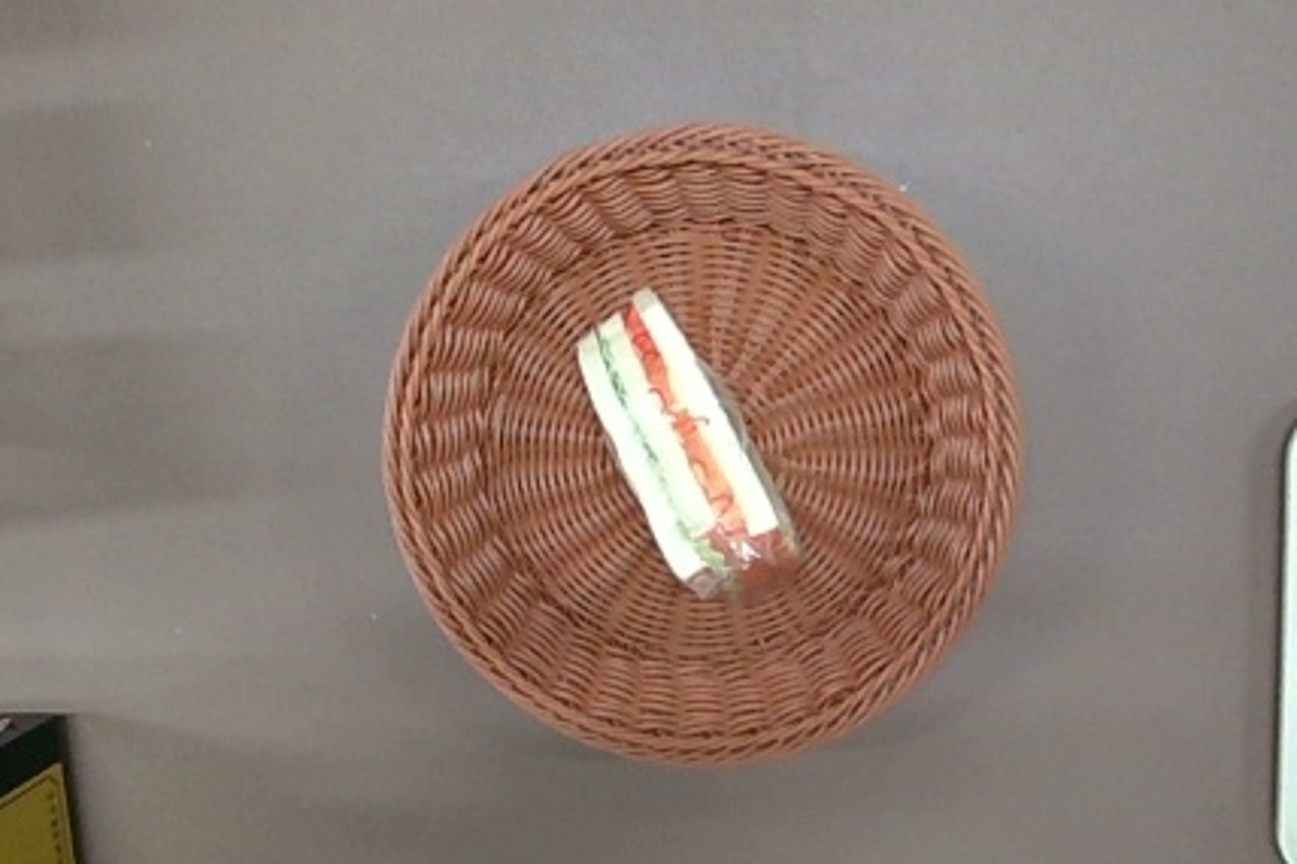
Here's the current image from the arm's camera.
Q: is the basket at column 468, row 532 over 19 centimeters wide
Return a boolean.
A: True
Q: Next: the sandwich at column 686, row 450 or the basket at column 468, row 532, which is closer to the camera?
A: The nearer one is the sandwich.
